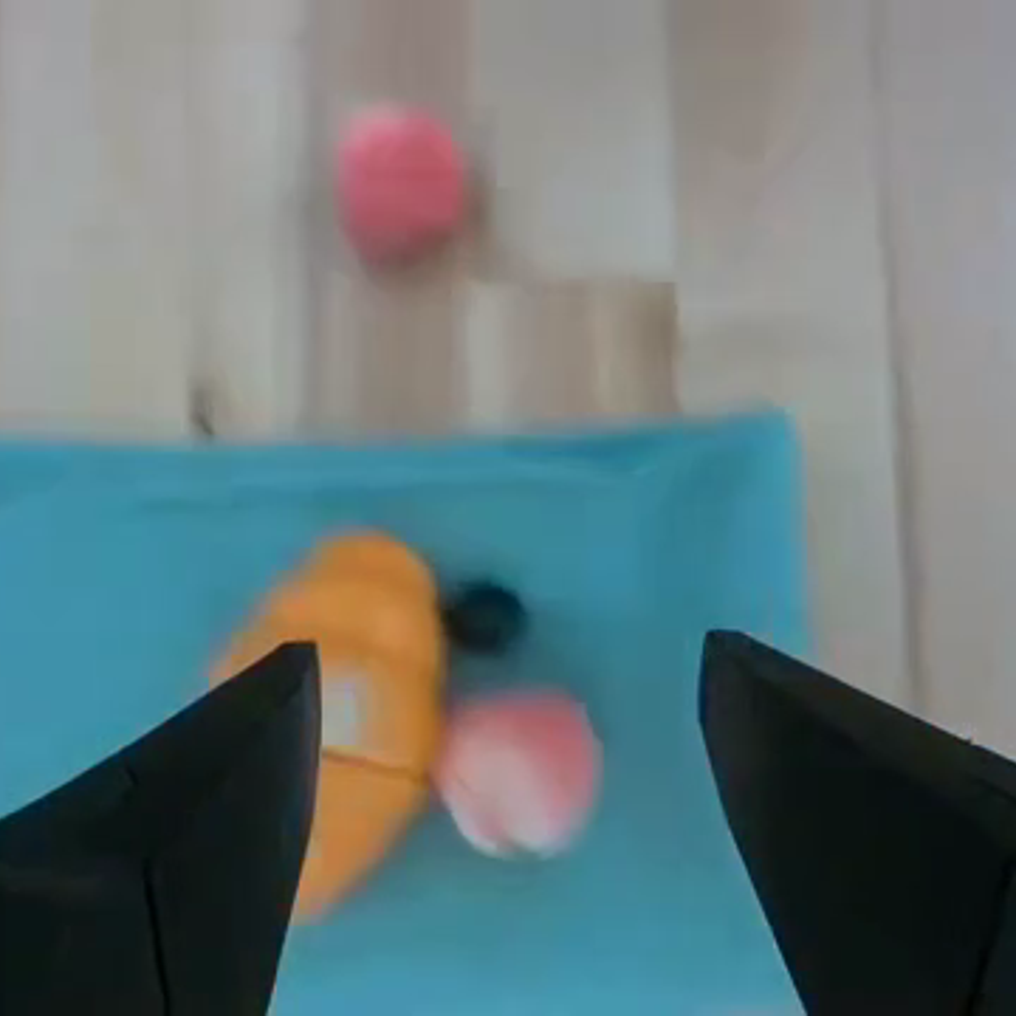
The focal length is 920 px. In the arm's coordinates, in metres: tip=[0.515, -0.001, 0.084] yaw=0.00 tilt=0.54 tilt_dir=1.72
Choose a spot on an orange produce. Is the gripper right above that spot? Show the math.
Orange produce: at (354, 718)
Spot straight below the gripper: (507, 681)
Offset right in the picture ≈ -0.025 m
Offset up in the picture ≈ -0.006 m
Picture right, in the arm's axes = (cos(yaw), sin(yaw)) = (cos(0.00), sin(0.00)) = (1.000, 0.000)
Picture up, in the arm's axes = (-sin(yaw), cos(yaw)) = (0.000, 1.000)
Move = offset right × picture right + offset up × picture up = -0.025 × (1.000, 0.000) + (-0.006) × (0.000, 1.000) = (-0.025, -0.006) m
New position = tip + move = (0.515, -0.001) + (-0.025, -0.006) = (0.490, -0.007) m
Length of the move = √((-0.025)² + (-0.006)²) = 0.026 m
Lined up (within 0.02 m)? 0.026 ≥ 0.02, so no
